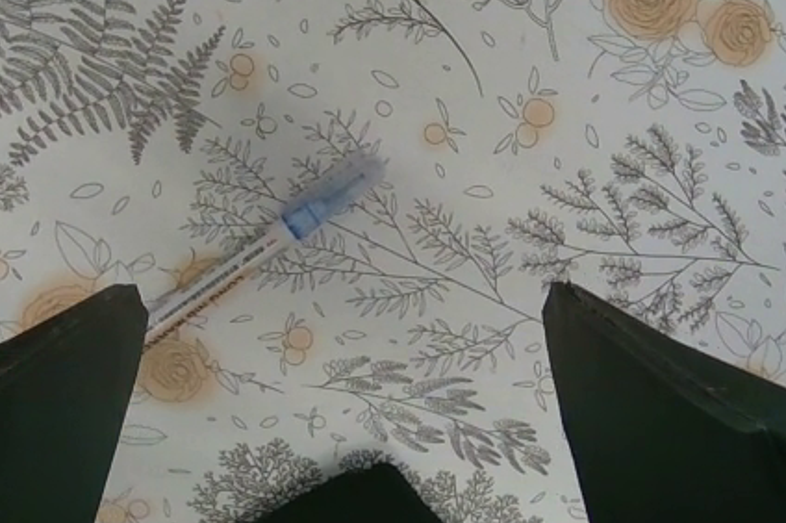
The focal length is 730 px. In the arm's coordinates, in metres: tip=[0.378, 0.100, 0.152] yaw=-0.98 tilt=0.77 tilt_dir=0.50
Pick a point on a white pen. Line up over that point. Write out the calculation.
White pen: pixel (354, 175)
Going straight down, the gripper lands at: (316, 219)
Error right in the picture: about 0.015 m
Error up in the picture: about 0.017 m
Picture right, in the arm's axes = (cos(yaw), sin(yaw)) = (cos(-0.98), sin(-0.98)) = (0.557, -0.830)
Picture up, in the arm's axes = (-sin(yaw), cos(yaw)) = (0.830, 0.557)
Move = error right * picture right + error up * picture up = 0.015 * (0.557, -0.830) + 0.017 * (0.830, 0.557) = (0.022, -0.003) m
Goal = tip + move = (0.378, 0.100) + (0.022, -0.003) = (0.400, 0.097) m
Distance to move = sqrt(0.022^2 + (-0.003)^2) = 0.022 m
Lined up before moving (within 0.02 m)? 0.022 >= 0.02, so no
